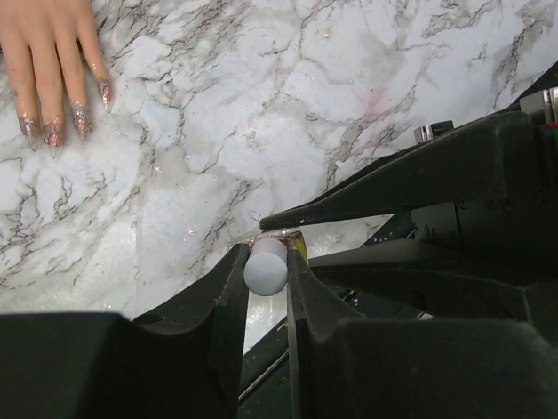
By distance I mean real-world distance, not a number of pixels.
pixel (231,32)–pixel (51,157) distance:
19.2cm
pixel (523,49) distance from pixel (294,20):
25.3cm
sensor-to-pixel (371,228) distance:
33.4cm
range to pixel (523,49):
37.3cm
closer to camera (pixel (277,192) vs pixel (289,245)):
pixel (289,245)
